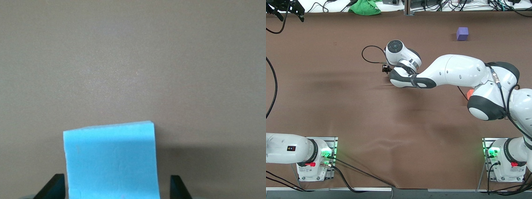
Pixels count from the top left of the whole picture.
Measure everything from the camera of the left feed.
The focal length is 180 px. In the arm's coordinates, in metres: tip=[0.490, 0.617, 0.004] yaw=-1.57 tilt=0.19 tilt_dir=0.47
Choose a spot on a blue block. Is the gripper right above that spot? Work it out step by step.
Blue block: at (113, 173)
Spot straight below the gripper: (119, 178)
Error right in the picture ≈ 0.004 m
Error up in the picture ≈ 0.019 m
Picture right, in the arm's axes = (cos(yaw), sin(yaw)) = (cos(-1.57), sin(-1.57)) = (0.001, -1.000)
Picture up, in the arm's axes = (-sin(yaw), cos(yaw)) = (1.000, 0.001)
Move = error right × picture right + error up × picture up = 0.004 × (0.001, -1.000) + 0.019 × (1.000, 0.001) = (0.019, -0.004) m
Target = tip + move = (0.490, 0.617) + (0.019, -0.004) = (0.509, 0.613) m
Length of the move = √(0.019² + (-0.004)²) = 0.019 m
Lined up (within 0.02 m)? 0.019 < 0.02, so yes
